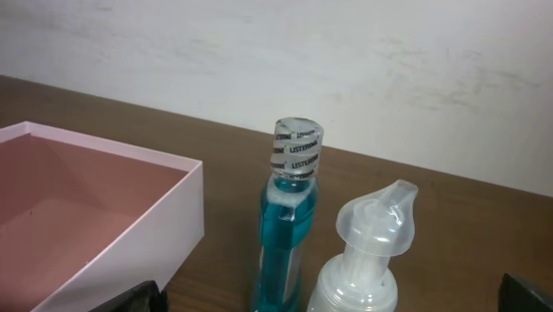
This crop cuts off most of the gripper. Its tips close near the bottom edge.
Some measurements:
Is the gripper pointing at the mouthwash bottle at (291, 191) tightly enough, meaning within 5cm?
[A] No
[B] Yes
B
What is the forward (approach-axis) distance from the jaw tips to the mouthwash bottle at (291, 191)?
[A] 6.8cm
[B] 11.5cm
B
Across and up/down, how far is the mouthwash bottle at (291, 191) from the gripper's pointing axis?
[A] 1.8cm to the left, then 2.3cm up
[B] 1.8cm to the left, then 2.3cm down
B
